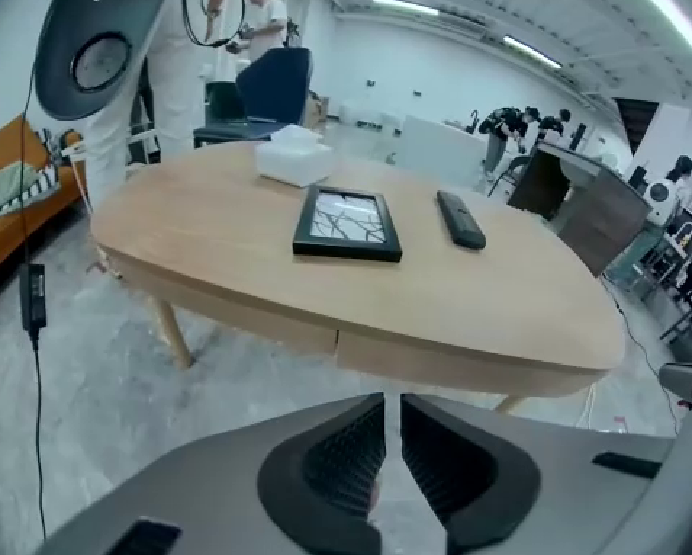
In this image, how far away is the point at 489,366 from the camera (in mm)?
168

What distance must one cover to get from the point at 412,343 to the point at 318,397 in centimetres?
44.9

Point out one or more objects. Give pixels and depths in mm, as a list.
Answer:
- drawer (435, 356): 173 mm
- remote (462, 218): 289 mm

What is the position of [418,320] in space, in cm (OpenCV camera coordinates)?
(6.1, 3.7, 17.6)

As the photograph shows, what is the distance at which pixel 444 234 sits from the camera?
11.35 inches

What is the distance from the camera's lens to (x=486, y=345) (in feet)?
0.53

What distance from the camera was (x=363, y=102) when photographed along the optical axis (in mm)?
4141

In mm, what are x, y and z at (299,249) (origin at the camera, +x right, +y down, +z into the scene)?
(-45, -27, 214)

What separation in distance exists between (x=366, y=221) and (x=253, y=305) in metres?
0.16

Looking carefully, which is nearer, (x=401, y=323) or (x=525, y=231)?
(x=401, y=323)

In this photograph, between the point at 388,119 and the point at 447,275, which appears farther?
the point at 388,119

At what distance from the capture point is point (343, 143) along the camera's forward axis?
9.201ft

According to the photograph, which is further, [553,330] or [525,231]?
[525,231]

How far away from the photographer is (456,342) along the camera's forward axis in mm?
161

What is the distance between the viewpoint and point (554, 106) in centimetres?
256.2

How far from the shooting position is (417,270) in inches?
8.74

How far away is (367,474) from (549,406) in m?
0.86

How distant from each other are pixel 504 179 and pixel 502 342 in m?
2.23
